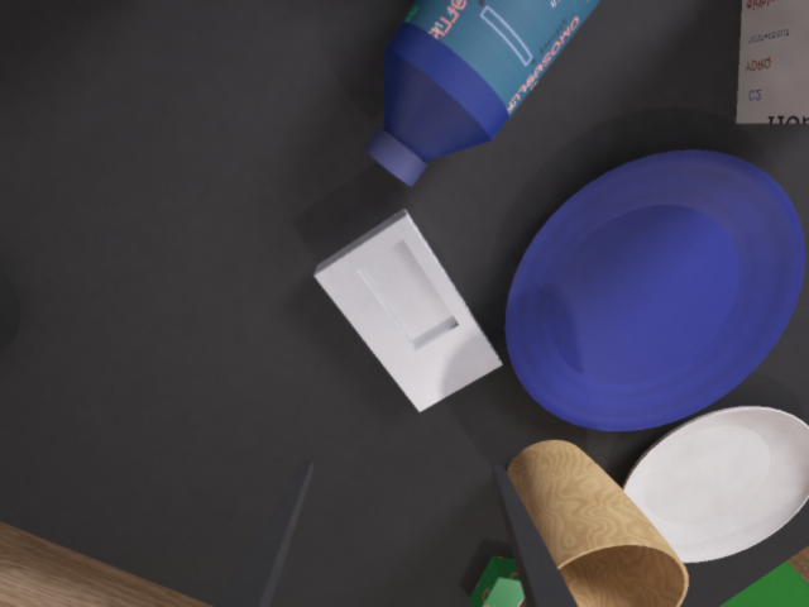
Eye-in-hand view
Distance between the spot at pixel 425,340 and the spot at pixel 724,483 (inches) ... 11.5
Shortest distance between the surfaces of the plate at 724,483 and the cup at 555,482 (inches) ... 0.7
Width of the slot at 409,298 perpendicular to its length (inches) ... 1.2
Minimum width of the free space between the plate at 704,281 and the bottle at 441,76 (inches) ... 2.4
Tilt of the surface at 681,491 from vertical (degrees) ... 90
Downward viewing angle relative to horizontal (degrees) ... 67
